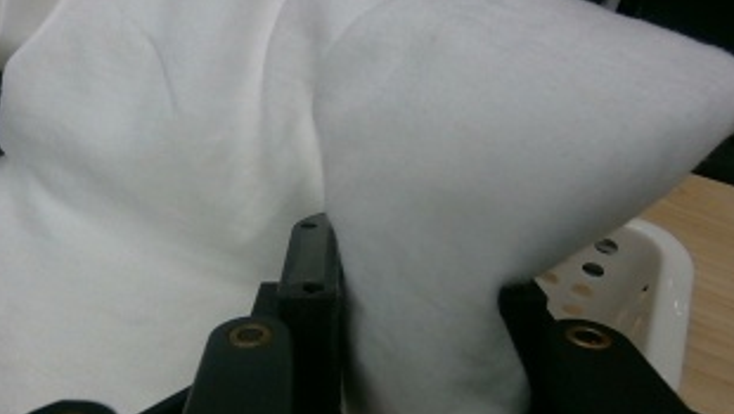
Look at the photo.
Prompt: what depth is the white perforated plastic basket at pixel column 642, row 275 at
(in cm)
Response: 20.2cm

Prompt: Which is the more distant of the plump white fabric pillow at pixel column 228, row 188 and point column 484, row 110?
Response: The plump white fabric pillow at pixel column 228, row 188

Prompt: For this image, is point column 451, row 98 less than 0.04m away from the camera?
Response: Nope

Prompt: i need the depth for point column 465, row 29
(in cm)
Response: 7.9cm

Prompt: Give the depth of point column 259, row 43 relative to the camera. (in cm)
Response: 12.2cm

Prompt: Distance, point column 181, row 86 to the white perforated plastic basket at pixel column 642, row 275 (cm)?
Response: 17.9cm

